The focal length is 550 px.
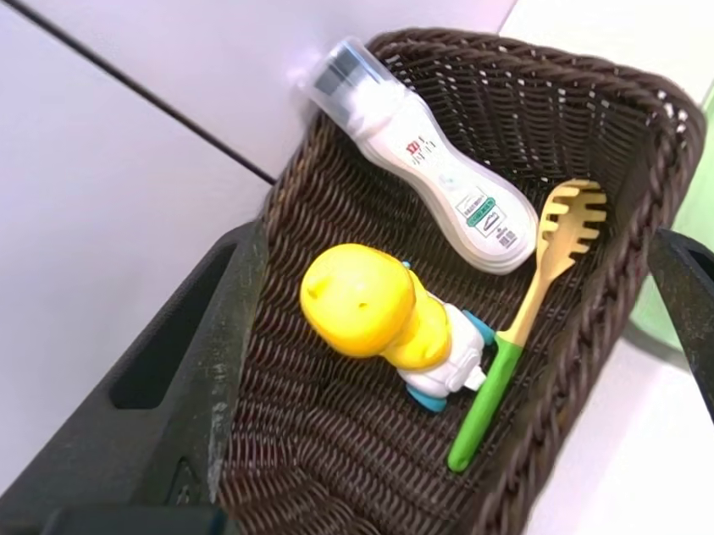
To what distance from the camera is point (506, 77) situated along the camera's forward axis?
27.7 centimetres

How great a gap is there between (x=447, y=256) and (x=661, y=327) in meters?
0.14

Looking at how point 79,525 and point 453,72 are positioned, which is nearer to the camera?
point 79,525

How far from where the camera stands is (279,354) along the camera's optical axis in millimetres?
348

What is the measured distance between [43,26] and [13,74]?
0.02m

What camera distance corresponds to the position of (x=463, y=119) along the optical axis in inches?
13.08

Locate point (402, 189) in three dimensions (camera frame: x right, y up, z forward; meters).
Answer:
(0.032, 0.054, 0.373)

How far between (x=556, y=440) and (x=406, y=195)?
0.695ft

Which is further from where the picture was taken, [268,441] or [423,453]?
[268,441]

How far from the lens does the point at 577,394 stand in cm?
20.4

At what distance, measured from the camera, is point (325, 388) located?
14.81 inches

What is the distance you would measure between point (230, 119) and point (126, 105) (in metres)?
0.05

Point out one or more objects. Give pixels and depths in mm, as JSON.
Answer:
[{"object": "pasta spoon", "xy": [533, 301], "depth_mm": 296}]

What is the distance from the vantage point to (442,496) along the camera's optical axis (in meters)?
0.31

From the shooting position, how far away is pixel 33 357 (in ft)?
0.90

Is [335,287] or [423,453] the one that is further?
[423,453]

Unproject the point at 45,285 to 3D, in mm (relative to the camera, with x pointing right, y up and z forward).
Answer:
(-139, -8, 262)

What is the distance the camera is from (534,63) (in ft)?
0.84
